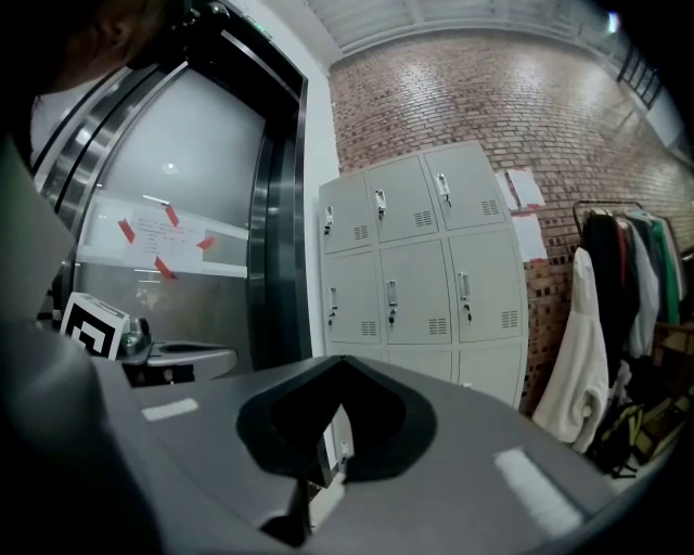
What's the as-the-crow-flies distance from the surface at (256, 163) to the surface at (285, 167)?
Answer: About 18.8 centimetres.
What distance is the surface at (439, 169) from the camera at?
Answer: About 61.5 centimetres.
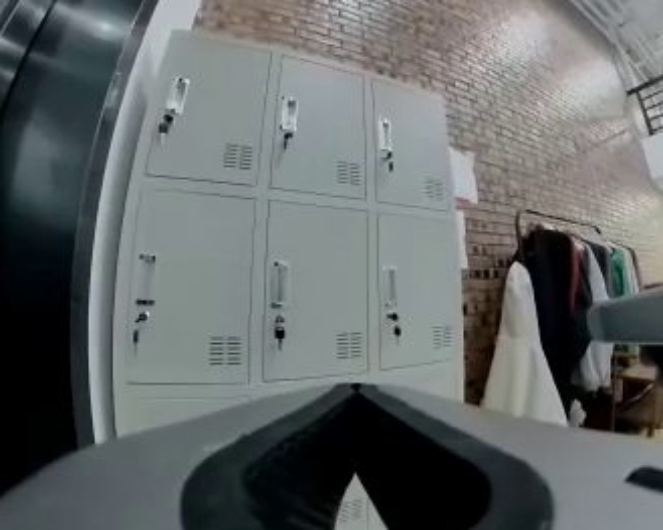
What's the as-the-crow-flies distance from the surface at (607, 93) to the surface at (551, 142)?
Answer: About 273.1 centimetres.
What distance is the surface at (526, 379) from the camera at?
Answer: About 105.8 centimetres.
